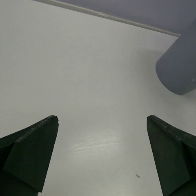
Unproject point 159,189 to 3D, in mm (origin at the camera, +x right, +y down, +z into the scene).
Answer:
(175, 261, 436)

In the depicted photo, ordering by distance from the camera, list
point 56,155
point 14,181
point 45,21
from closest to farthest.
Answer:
point 14,181
point 56,155
point 45,21

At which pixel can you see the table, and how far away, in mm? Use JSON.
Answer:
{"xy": [79, 74], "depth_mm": 506}

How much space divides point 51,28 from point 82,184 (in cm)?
48.0

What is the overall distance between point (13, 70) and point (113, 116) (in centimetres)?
30.1

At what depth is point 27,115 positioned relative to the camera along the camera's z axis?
39.6cm

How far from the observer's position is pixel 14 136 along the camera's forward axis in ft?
0.32

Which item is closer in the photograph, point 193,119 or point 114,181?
point 114,181

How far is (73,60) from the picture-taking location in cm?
52.1

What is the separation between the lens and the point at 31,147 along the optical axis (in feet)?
0.33

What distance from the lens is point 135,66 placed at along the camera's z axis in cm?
62.7

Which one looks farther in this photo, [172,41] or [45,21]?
[172,41]

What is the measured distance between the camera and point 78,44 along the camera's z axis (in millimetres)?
560

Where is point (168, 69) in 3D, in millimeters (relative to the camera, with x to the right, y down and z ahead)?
(274, -110, 604)

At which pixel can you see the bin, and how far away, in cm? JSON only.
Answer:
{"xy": [185, 69], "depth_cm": 54.2}

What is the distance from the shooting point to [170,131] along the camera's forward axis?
9.7cm

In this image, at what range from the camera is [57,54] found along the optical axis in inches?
19.98

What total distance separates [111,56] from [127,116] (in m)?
0.24

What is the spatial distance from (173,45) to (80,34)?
0.35 metres
